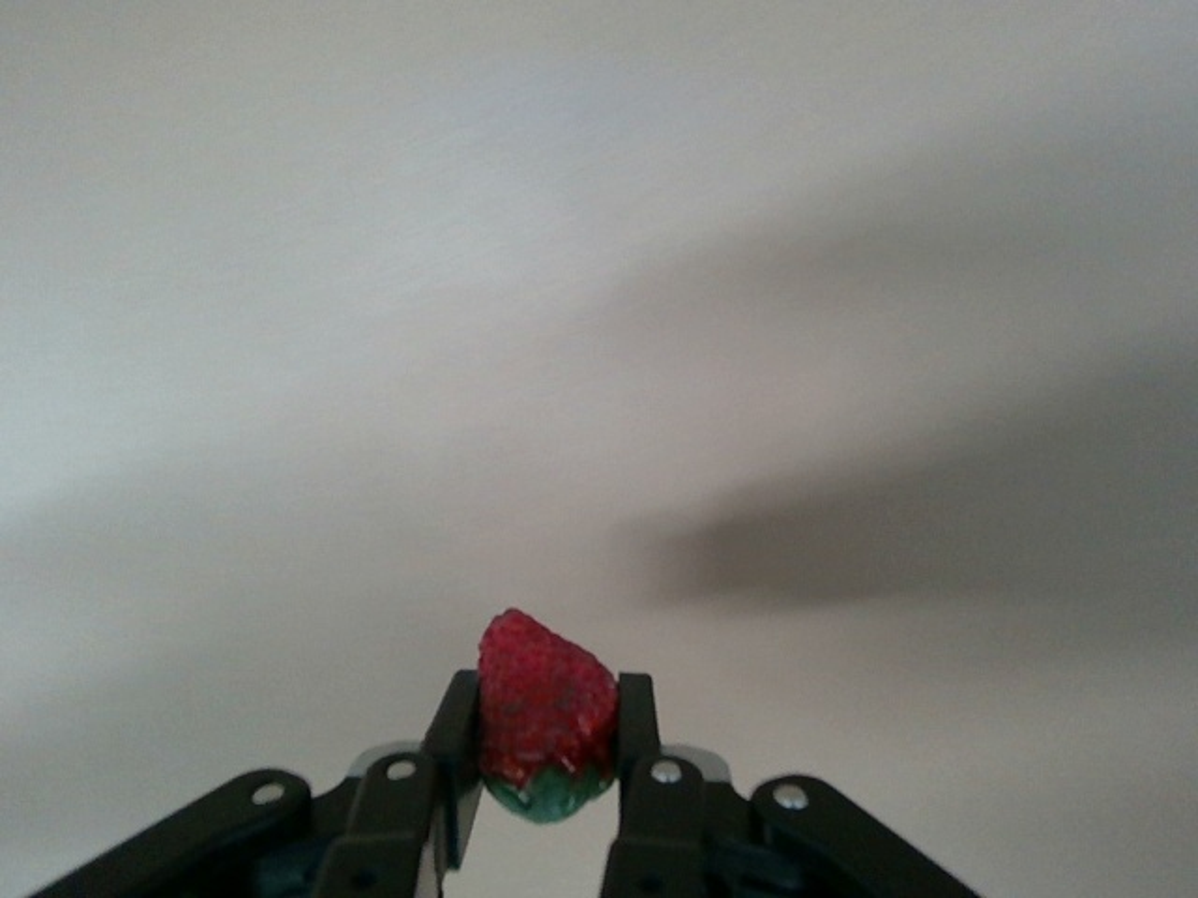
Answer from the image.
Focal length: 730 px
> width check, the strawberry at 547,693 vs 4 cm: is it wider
No
